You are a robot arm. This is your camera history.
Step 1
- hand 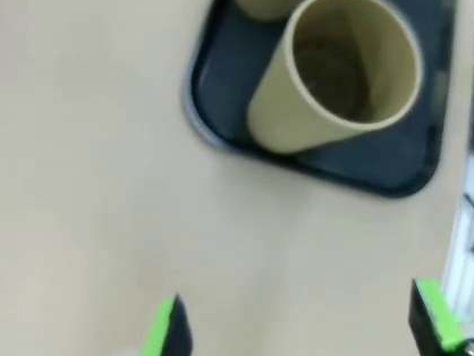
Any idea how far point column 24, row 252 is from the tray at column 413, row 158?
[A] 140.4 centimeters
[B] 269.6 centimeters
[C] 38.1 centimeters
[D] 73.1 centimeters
[C]
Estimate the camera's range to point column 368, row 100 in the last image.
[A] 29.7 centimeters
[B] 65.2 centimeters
[A]
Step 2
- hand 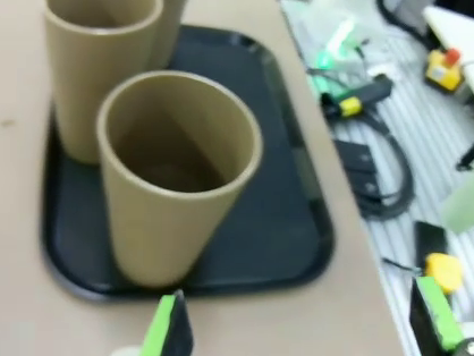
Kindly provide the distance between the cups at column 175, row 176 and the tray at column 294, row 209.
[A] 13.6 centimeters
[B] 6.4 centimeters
[A]
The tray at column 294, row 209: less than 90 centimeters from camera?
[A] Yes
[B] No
[A]
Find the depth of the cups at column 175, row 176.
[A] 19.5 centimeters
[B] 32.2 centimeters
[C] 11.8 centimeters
[B]
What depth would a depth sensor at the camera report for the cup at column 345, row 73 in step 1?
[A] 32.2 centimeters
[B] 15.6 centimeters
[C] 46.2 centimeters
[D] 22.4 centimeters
[A]
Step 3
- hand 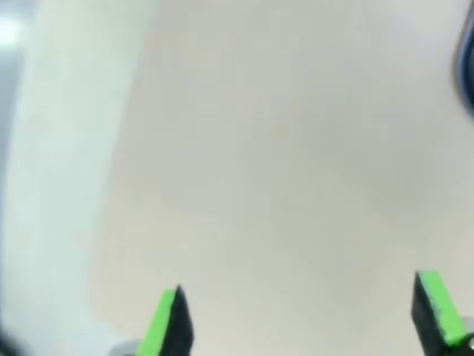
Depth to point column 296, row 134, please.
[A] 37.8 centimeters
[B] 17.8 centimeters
[A]
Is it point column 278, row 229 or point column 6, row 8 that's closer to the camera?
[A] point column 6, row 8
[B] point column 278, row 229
[B]
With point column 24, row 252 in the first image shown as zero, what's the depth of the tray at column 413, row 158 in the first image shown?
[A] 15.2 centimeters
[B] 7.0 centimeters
[B]
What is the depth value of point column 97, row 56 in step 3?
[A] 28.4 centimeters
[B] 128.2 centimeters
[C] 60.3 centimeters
[B]
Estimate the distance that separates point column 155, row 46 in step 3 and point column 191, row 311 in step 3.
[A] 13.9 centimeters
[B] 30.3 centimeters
[B]
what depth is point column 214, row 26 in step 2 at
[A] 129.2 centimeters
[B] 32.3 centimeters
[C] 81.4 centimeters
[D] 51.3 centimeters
[D]
